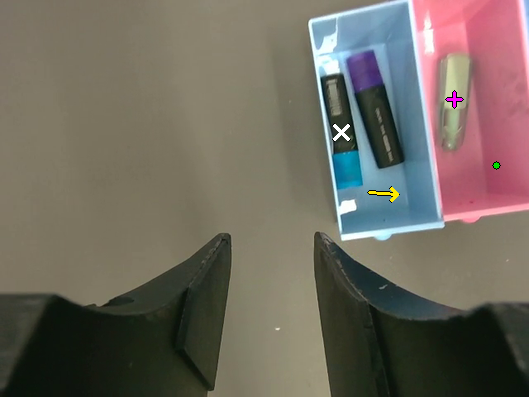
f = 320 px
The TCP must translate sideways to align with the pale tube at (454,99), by 0.162m to the right.
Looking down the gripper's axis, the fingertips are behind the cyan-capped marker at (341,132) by 0.152m.
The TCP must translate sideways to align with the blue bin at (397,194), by 0.119m to the right.
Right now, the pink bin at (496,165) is 0.240m from the gripper tips.
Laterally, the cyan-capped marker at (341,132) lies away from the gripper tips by 0.063m to the right.
